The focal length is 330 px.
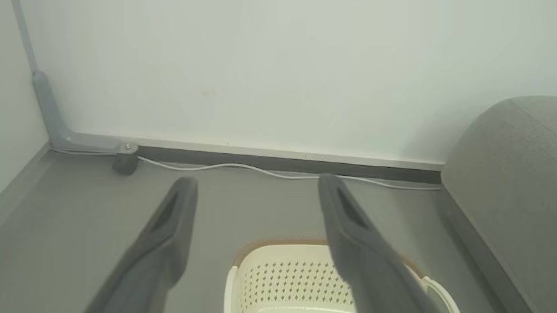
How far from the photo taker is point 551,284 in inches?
19.66

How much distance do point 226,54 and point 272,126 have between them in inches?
8.84

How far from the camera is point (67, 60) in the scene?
74.1 cm

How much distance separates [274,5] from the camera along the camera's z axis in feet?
2.28

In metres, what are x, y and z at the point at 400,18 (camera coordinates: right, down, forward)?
(0.266, -0.302, 0.722)

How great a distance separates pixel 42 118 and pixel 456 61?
1010mm

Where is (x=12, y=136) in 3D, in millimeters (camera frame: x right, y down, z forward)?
(-572, -44, 669)

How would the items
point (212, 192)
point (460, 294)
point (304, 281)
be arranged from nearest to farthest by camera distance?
point (304, 281) < point (460, 294) < point (212, 192)

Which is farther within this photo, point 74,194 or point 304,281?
point 74,194

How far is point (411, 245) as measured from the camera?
78.4 cm

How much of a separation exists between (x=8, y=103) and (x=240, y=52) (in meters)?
0.51

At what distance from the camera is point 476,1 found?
27.68 inches

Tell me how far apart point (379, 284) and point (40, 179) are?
3.134ft

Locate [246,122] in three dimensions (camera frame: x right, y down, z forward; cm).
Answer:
(-8.2, -9.1, 86.8)

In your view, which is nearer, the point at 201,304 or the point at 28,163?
the point at 201,304

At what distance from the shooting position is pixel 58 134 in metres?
0.80

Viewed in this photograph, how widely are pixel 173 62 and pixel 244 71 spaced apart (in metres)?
0.17

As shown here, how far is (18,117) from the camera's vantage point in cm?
68.0

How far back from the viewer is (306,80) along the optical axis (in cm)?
80.3

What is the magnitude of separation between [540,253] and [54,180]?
1.04 metres

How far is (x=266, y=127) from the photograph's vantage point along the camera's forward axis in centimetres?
88.1

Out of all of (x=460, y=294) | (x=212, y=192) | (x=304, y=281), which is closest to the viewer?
(x=304, y=281)
